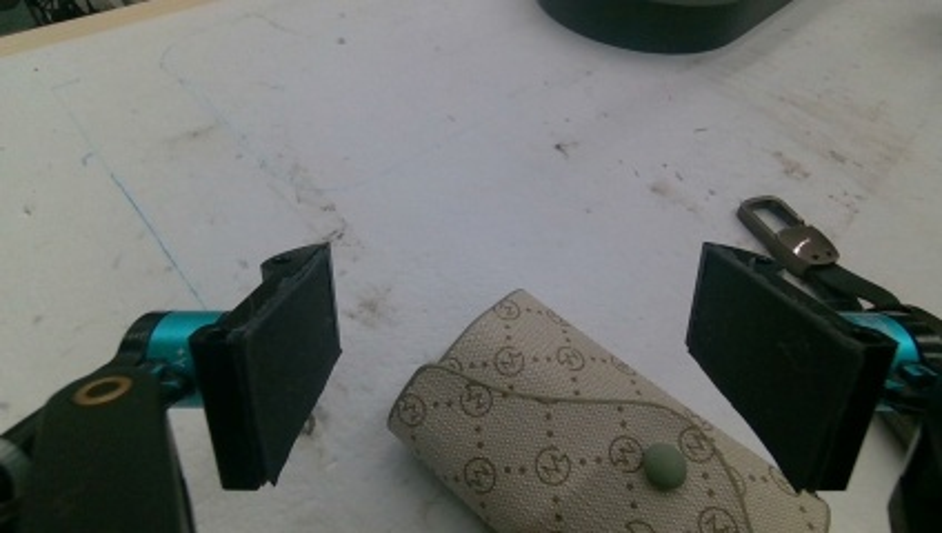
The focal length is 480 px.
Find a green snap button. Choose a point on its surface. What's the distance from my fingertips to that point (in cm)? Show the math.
Where the fingertips would meet: at (512, 298), depth ≈ 11.4 cm
Green snap button: at (665, 467), depth ≈ 11.4 cm
Forward = object depth - fingertip depth = 11.4 - 11.4 = 0.0 cm
Right of the fingertips ≈ 3.6 cm
Down from the fingertips ≈ 4.0 cm
Distance = √(forward² + right² + down²) = √(0.0² + 3.6² + 4.0²) = 5.4 cm
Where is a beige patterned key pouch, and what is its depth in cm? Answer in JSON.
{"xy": [600, 443], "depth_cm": 11.9}
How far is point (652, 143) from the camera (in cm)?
24.7
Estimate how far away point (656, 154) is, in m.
0.24
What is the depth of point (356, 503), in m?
0.13
